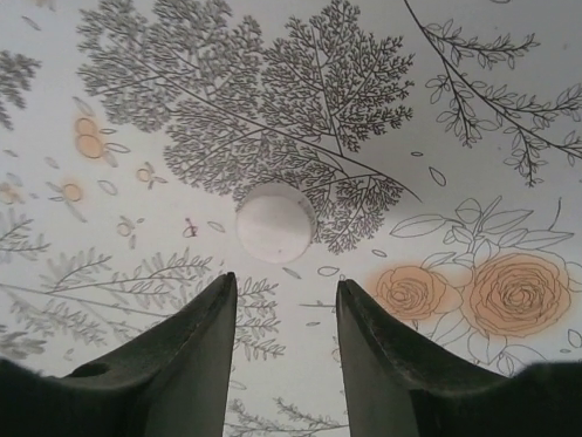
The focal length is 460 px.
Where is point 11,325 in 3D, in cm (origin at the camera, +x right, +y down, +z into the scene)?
(-14.5, 5.5, 23.6)

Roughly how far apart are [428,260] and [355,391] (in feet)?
0.288

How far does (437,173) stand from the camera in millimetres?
165

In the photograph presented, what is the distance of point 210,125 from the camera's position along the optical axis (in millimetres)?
172

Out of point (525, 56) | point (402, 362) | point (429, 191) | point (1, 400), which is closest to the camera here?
point (1, 400)

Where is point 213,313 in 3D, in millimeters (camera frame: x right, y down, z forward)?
(-18, 22, 107)

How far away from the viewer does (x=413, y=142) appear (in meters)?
0.161

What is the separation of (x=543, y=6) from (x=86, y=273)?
0.678 ft

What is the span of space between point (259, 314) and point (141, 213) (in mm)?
67

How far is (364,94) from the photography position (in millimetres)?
158

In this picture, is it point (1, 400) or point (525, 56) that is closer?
point (1, 400)

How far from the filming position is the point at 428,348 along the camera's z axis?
0.088 meters

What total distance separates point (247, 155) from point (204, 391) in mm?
100

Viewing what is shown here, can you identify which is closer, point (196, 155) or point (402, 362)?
point (402, 362)

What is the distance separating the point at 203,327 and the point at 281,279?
0.324ft

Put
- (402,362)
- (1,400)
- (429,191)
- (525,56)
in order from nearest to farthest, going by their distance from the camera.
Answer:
(1,400) < (402,362) < (525,56) < (429,191)

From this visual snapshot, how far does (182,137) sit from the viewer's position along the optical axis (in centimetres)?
17.6

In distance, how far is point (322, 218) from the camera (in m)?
0.180

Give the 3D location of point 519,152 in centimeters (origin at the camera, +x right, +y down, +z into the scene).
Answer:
(7.8, -2.2, 15.7)

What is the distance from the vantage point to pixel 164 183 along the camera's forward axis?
0.186m

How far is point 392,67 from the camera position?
0.153 metres
